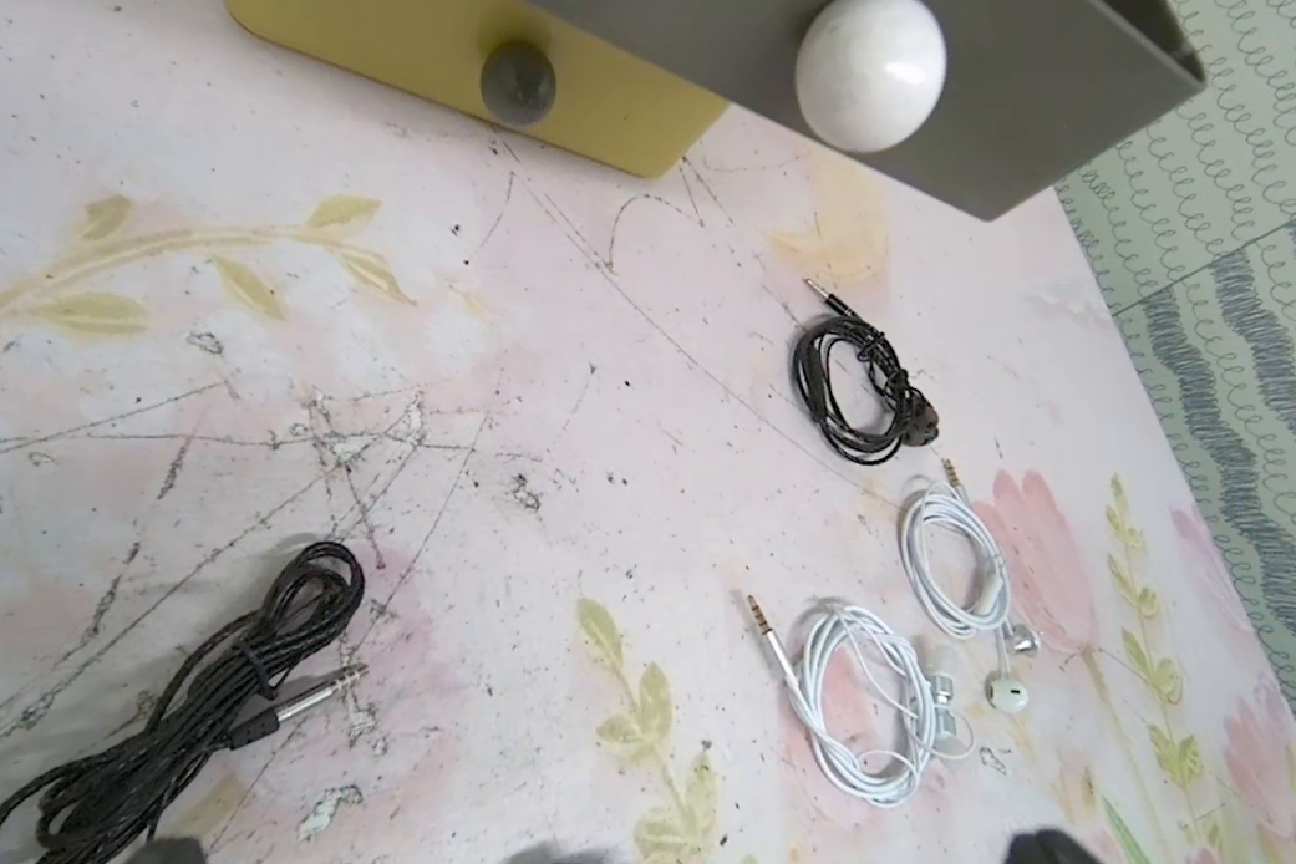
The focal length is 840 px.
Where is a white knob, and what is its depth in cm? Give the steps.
Pixel: (874, 41)
Edges: (796, 69), (945, 69)
Apparent size = 945 - 796 = 149 px
True size ≈ 2.8 cm
Depth = focal length * true size / apparent size = 840 * 2.8 / 149 = 15.8 cm
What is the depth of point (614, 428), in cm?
32.9
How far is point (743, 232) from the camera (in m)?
0.429
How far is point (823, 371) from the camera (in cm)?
41.9
